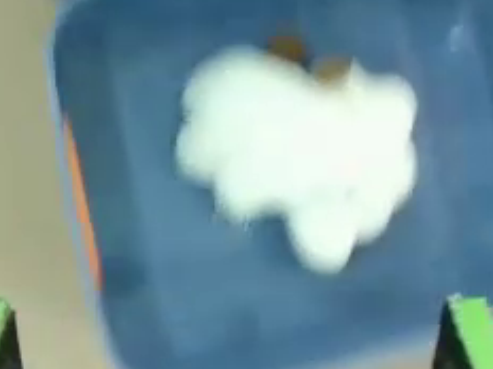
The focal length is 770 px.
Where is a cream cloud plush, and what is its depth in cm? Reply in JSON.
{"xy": [315, 153], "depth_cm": 37.0}
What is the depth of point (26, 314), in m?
0.39
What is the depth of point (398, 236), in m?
0.44
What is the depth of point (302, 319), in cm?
41.7
